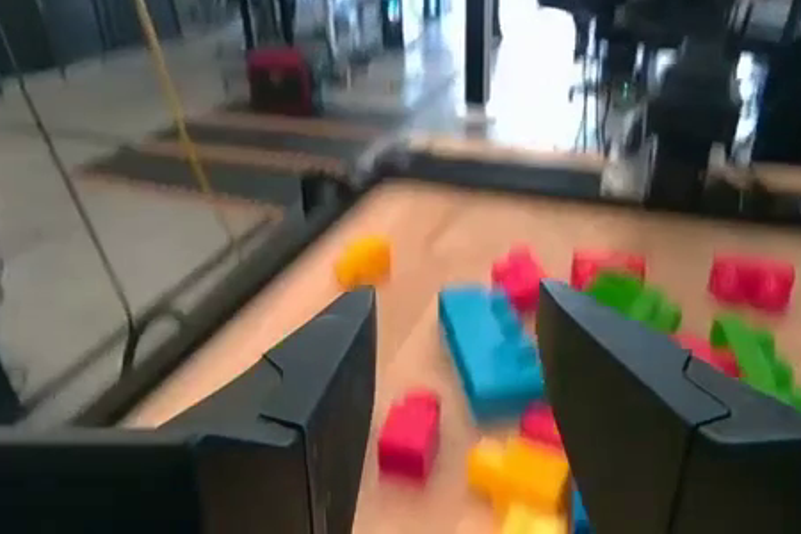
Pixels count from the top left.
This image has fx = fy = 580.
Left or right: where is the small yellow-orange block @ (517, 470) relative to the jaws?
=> right
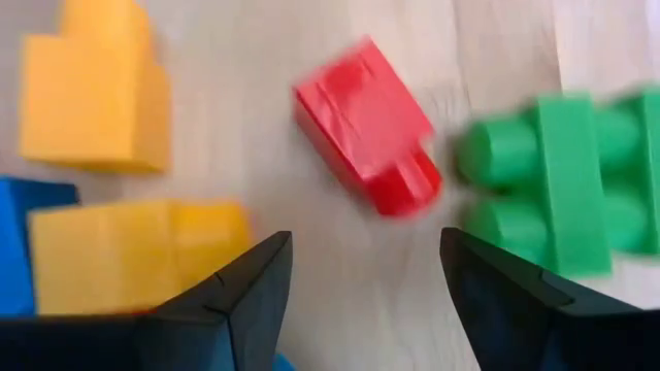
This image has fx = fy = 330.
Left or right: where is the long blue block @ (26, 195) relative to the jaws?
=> left
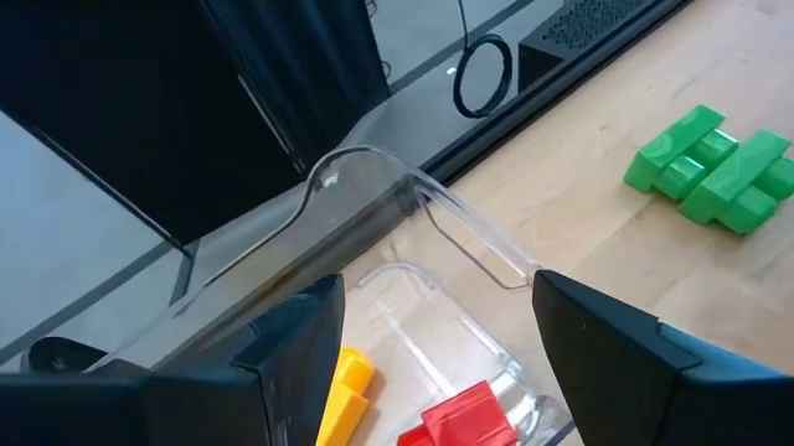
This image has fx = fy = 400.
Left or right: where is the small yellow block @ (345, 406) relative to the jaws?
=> left
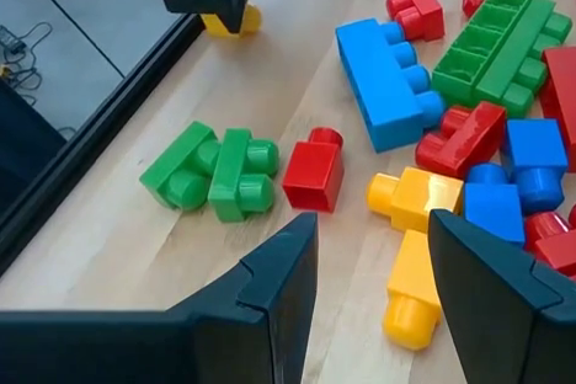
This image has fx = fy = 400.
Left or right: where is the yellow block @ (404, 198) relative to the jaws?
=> right
